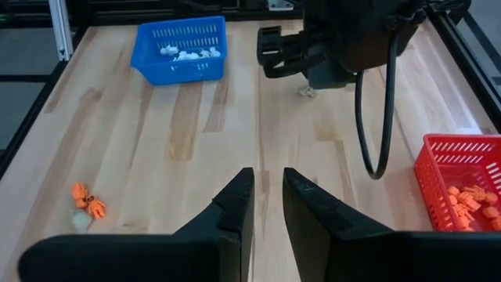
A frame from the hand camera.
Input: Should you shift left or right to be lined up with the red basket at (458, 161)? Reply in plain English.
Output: The red basket? right.
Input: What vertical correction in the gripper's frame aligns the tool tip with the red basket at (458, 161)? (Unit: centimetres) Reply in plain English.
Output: Shift 9.0 cm down.
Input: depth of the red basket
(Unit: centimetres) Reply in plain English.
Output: The depth is 33.7 cm.
